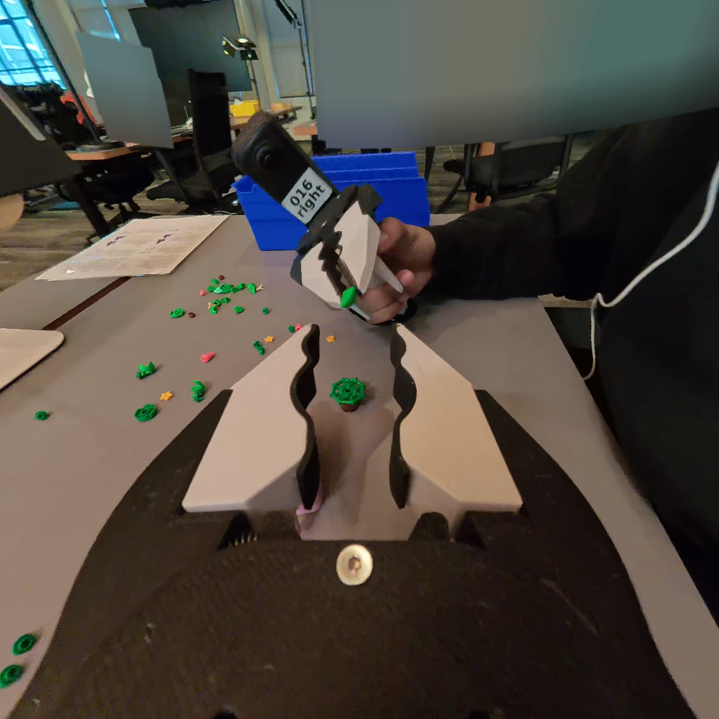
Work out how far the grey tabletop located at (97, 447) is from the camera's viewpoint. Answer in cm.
23.9

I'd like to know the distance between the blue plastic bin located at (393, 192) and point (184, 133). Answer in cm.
270.0

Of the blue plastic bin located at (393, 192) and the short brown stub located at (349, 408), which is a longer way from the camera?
blue plastic bin

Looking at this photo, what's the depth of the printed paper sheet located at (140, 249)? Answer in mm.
545

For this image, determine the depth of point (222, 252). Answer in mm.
521

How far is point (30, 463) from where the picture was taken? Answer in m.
0.232

